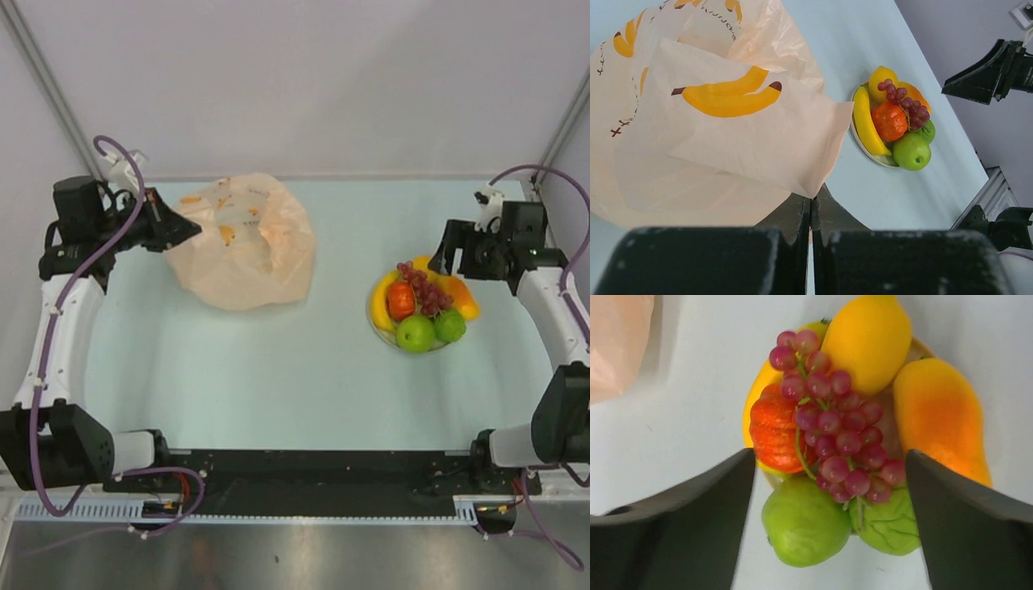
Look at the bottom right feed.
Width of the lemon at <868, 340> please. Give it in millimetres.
64 millimetres
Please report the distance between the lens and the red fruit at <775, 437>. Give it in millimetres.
242 millimetres
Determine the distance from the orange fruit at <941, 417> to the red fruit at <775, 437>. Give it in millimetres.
126 millimetres
